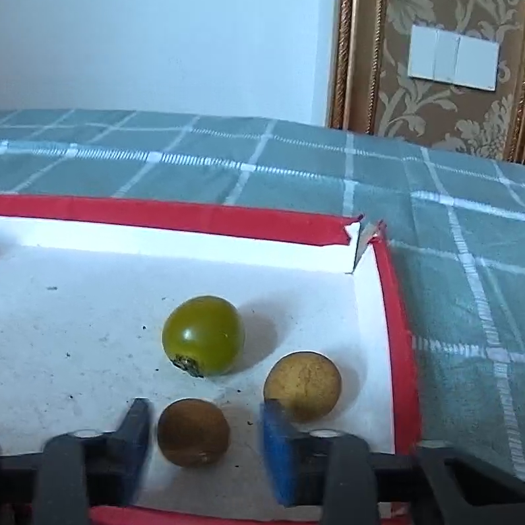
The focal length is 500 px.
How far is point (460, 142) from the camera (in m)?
0.763
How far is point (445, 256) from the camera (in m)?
0.312
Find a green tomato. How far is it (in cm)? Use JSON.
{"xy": [202, 331], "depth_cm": 20.0}
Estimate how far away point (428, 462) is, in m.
0.079
